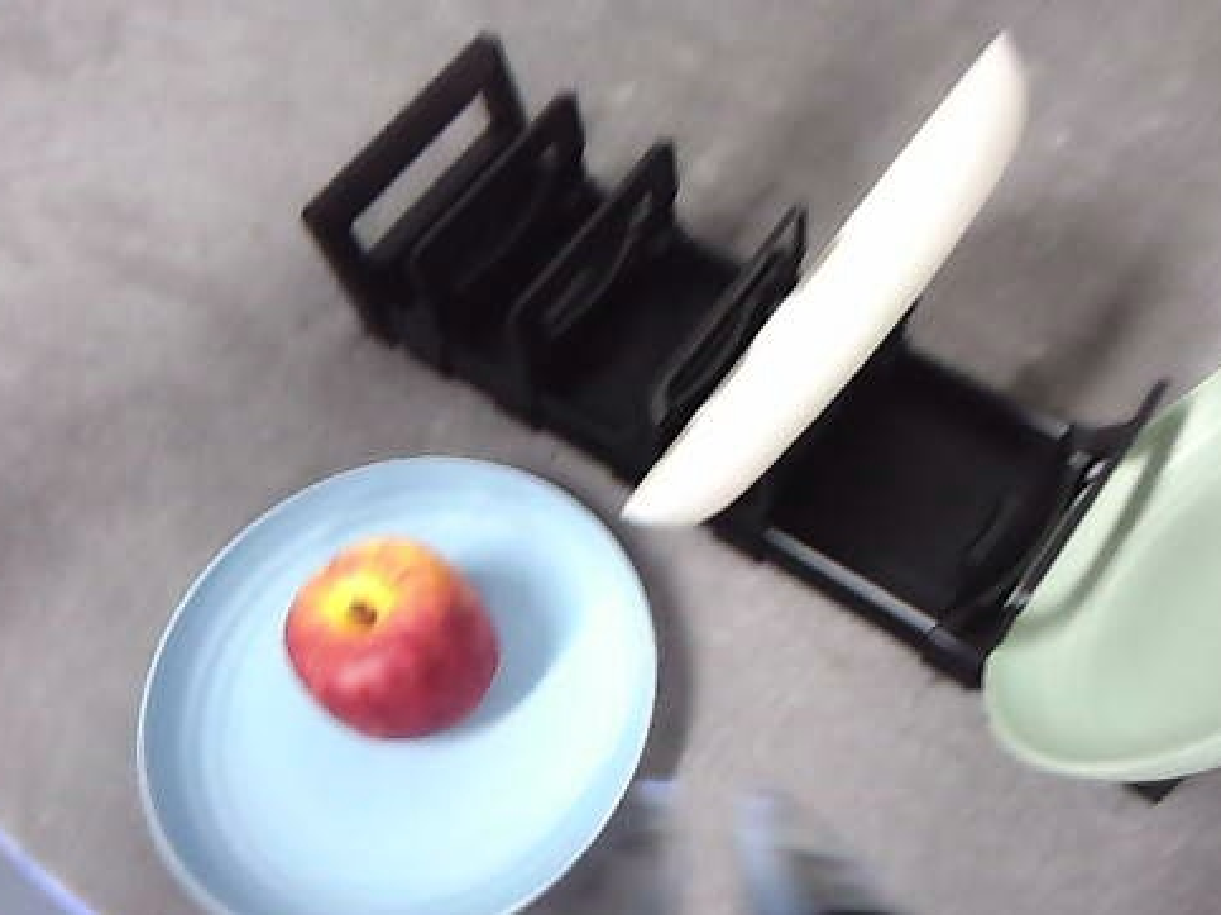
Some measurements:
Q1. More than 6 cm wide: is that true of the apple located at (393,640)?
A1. Yes.

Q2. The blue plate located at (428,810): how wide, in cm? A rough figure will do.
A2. 20

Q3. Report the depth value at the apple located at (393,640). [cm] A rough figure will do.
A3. 39

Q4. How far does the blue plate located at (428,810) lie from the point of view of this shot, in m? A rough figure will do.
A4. 0.43

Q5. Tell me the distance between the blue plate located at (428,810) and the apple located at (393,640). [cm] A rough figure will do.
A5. 8

